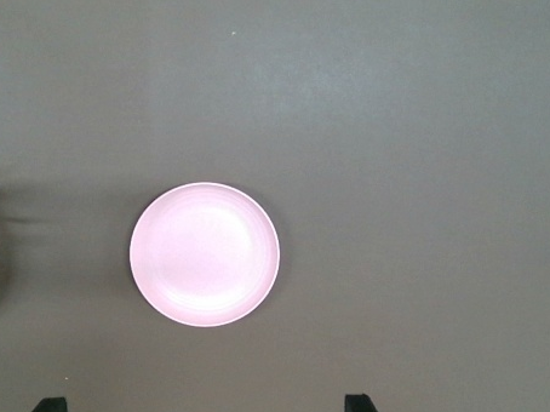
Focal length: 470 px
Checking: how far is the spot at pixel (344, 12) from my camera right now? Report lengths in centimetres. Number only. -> 60.2
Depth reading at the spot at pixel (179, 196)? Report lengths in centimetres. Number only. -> 60.2
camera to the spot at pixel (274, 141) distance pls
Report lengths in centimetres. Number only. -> 61.7
